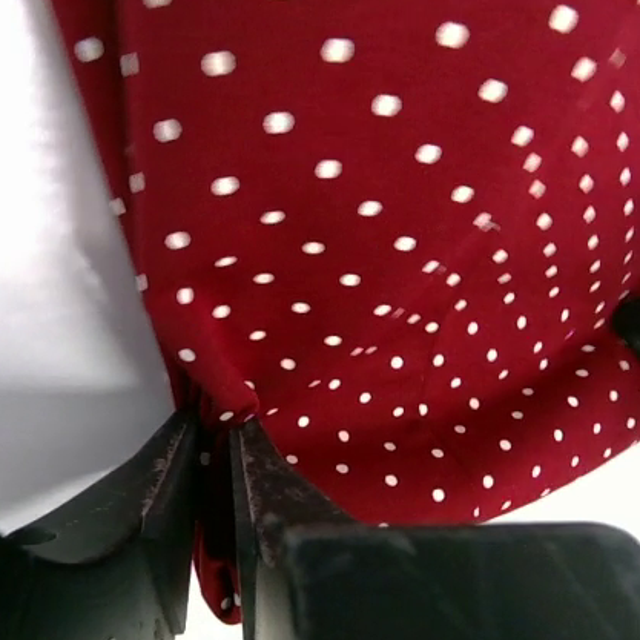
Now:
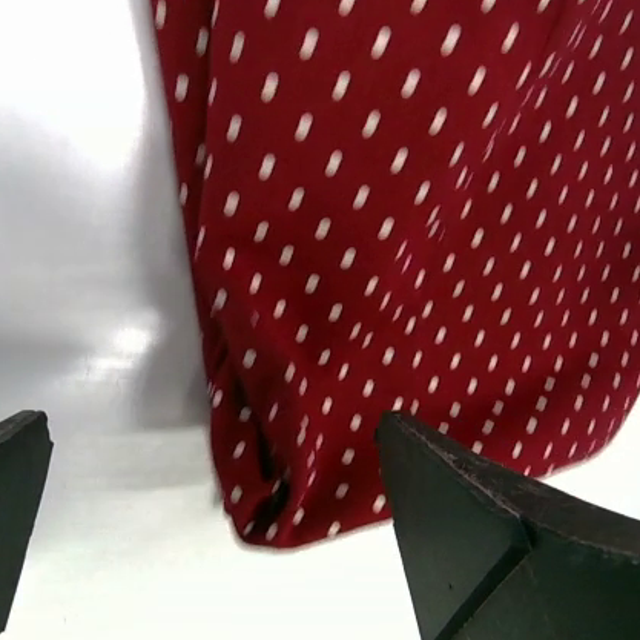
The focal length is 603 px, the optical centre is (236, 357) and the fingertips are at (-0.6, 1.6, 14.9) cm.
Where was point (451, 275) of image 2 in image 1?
[500, 266]
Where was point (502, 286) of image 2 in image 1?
[556, 268]
